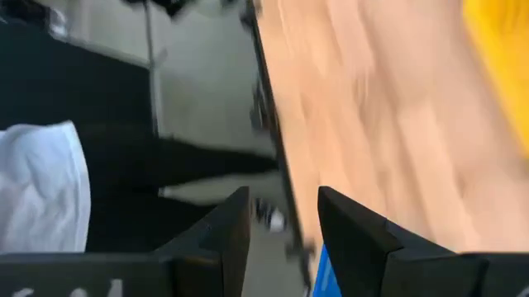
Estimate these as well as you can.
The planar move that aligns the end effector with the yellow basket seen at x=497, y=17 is 13 centimeters right and 8 centimeters up.
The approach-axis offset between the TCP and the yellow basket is 9 centimeters.
